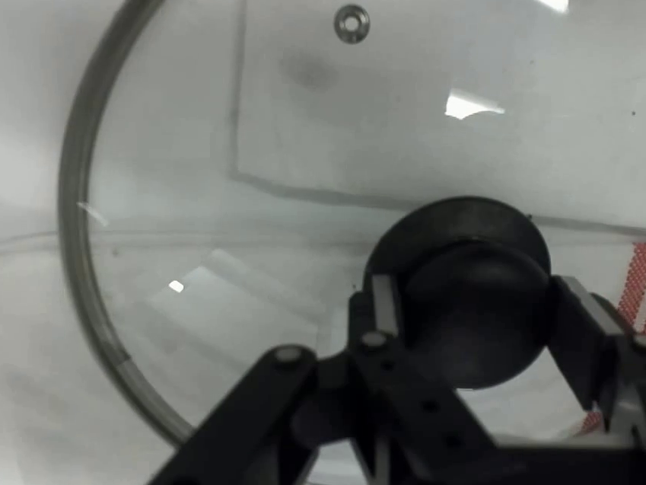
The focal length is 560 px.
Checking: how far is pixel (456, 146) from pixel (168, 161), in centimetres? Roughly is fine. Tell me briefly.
Close to 11cm.
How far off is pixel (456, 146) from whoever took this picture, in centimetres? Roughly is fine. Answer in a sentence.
That's 20cm.
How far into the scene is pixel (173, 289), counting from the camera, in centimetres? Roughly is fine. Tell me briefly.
Roughly 23cm.
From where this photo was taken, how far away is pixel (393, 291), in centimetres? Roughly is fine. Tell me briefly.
Roughly 15cm from the viewpoint.
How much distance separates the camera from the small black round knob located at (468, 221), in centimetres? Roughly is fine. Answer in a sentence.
Its depth is about 16cm.
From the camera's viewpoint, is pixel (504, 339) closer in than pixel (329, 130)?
Yes
